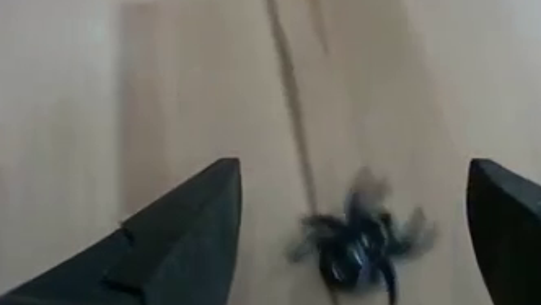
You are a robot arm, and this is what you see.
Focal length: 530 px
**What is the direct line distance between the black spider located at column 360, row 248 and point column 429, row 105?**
5 centimetres

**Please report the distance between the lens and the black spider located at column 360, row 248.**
13 centimetres

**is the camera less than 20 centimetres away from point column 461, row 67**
Yes

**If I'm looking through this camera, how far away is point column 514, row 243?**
9 centimetres

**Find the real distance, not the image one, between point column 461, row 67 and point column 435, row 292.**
7 centimetres

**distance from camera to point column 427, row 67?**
15 centimetres

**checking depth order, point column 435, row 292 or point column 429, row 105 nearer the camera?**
Point column 435, row 292

